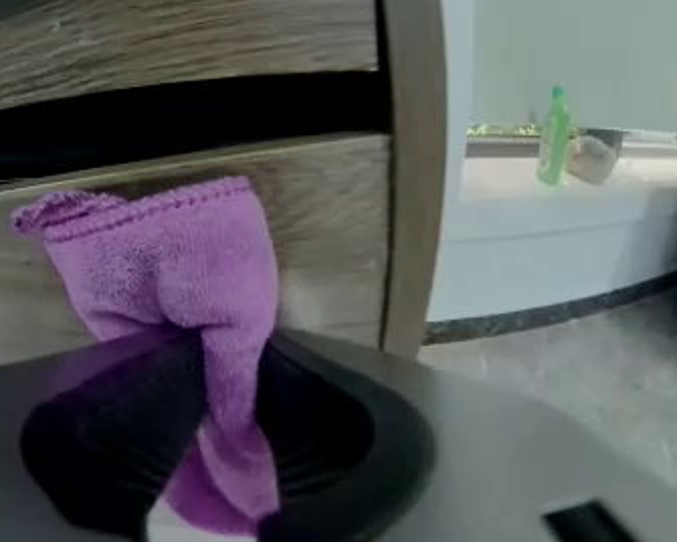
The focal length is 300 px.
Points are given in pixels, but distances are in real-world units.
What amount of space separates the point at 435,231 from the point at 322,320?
0.185ft

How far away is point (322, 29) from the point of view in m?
0.07

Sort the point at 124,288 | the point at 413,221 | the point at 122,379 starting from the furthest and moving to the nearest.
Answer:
the point at 413,221 → the point at 124,288 → the point at 122,379

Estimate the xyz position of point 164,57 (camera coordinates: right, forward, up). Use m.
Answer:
(-0.051, 0.067, 0.065)

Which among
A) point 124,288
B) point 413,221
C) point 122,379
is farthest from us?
point 413,221

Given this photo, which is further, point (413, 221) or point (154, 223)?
point (413, 221)

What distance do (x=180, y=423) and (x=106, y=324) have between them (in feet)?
0.14

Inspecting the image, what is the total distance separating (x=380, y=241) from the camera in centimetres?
11.7

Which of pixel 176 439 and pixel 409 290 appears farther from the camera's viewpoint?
pixel 409 290

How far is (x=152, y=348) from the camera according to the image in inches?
2.99

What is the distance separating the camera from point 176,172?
85 mm

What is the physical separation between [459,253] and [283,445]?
0.80 meters

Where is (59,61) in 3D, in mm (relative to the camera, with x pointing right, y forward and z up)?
(-93, 58, 69)

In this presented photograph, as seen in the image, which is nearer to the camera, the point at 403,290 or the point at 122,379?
the point at 122,379

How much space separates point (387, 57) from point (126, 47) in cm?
8.5

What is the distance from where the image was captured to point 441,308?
3.045 ft

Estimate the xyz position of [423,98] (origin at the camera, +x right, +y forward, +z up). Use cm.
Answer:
(2.9, 8.8, 5.1)

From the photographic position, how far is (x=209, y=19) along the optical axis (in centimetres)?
6.4

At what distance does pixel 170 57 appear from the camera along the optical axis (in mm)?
68

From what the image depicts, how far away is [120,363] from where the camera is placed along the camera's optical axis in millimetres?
66

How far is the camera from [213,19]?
0.06 meters

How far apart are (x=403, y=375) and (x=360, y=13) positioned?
10.0 centimetres

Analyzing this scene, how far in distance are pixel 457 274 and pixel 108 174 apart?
879 millimetres
